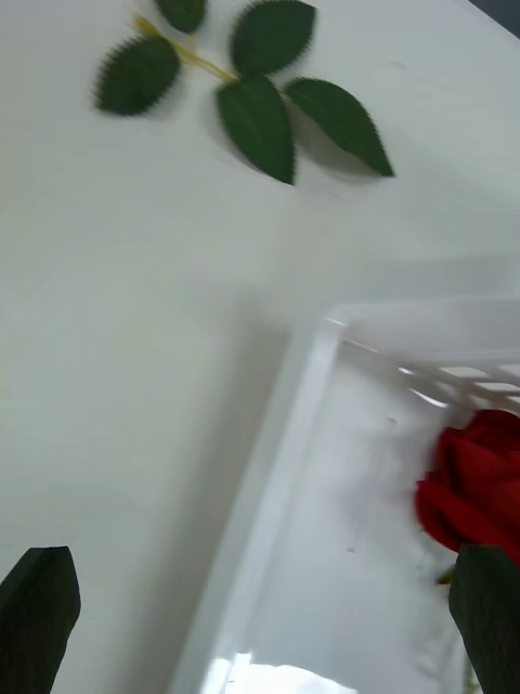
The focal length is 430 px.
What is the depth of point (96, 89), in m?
0.196
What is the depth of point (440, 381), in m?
0.227
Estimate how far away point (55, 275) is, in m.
0.192
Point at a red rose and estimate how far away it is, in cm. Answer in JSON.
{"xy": [473, 483], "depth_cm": 19.9}
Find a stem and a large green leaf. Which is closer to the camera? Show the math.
Stem: at (143, 25), depth ≈ 20.0 cm
Large green leaf: at (338, 114), depth ≈ 22.3 cm
Comparison: 20.0 < 22.3
Closer: stem
